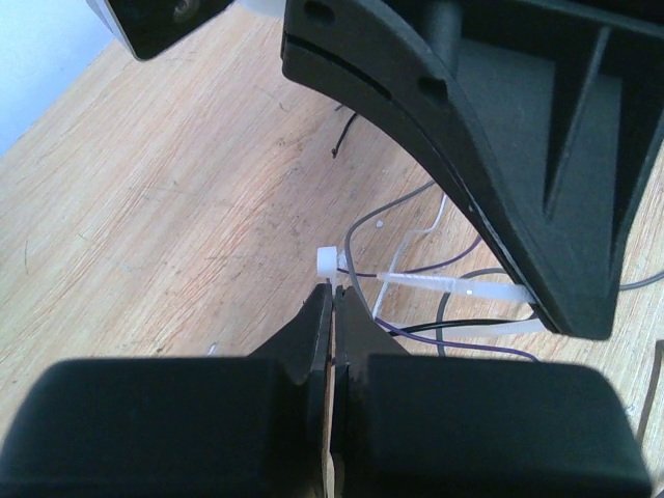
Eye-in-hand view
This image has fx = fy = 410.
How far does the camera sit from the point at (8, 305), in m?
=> 0.347 meters
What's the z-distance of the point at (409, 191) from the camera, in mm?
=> 285 millimeters
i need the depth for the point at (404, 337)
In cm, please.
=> 23.8 centimeters
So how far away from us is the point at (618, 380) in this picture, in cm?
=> 19.8 centimeters
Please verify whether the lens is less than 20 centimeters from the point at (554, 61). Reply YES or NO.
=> YES
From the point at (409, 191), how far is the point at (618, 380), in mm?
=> 162 millimeters
